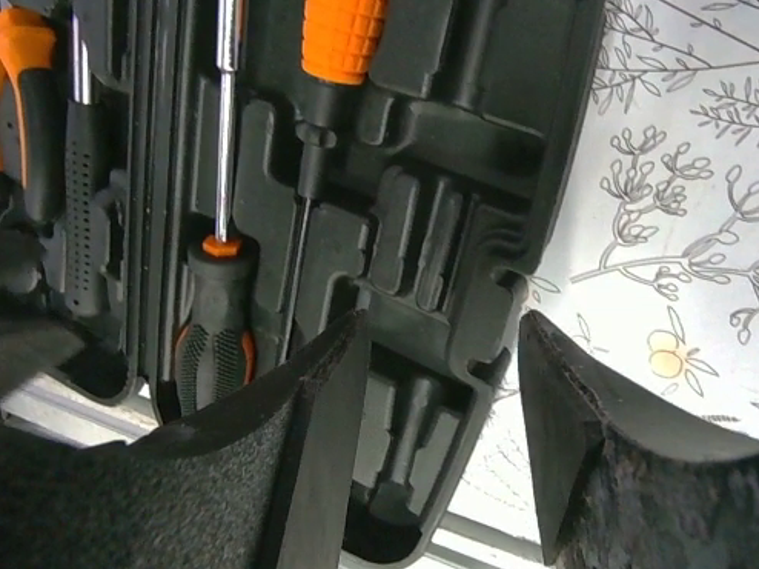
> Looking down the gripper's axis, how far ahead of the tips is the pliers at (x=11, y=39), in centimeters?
About 14.4 cm along the axis.
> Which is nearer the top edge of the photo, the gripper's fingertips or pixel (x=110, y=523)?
The gripper's fingertips are closer to the top edge than pixel (x=110, y=523).
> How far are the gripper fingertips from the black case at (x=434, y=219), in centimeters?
Looks like 5.5 cm.
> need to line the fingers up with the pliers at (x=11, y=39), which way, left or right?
Confirmed: left.
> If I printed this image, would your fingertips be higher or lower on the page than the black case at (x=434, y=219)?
In the image, the fingertips appear lower than the black case at (x=434, y=219).
